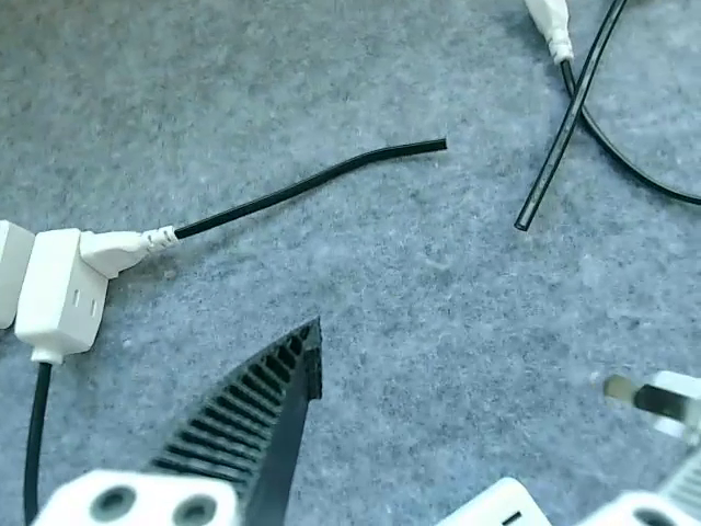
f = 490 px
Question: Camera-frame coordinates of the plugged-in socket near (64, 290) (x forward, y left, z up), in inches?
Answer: (8.0, 4.6, -0.4)

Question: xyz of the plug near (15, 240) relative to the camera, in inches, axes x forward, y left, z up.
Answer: (9.3, 6.3, 0.4)

